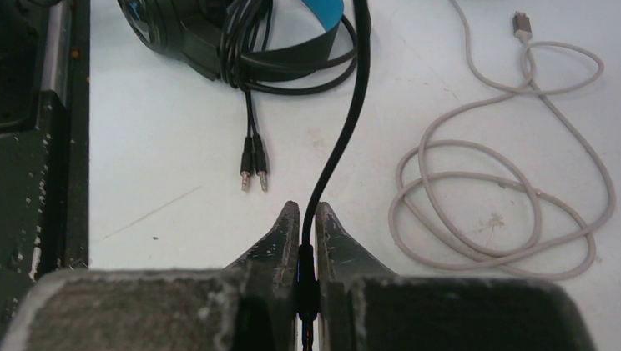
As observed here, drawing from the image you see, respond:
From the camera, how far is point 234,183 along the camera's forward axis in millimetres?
256

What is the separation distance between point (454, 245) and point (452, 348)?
9.05 inches

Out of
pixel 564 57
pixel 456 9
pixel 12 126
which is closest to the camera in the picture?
pixel 12 126

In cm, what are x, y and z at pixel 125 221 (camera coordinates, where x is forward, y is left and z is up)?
(23.3, 12.0, -3.0)

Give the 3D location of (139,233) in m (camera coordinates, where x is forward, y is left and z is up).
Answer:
(0.229, 0.109, -0.037)

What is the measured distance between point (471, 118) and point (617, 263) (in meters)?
0.147

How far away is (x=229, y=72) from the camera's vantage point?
0.894 feet

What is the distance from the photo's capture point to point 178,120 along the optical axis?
285 mm

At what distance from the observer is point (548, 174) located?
28.7cm

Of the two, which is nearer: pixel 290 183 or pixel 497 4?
pixel 290 183

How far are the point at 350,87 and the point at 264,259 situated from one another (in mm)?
261

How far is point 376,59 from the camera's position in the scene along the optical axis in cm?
35.1

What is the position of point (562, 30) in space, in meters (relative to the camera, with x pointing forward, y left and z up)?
(0.414, -0.297, 0.171)

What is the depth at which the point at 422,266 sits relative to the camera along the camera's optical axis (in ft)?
0.766

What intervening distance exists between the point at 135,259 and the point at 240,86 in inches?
5.85

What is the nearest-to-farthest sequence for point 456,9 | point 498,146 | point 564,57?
point 498,146 < point 564,57 < point 456,9

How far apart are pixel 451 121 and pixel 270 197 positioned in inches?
6.81

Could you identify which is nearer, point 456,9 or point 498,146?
point 498,146

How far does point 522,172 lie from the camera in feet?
0.937

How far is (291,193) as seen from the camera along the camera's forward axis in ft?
0.838

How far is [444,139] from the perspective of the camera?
11.75 inches

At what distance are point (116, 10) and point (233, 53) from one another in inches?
7.45

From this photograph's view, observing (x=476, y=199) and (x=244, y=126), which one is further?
(x=244, y=126)
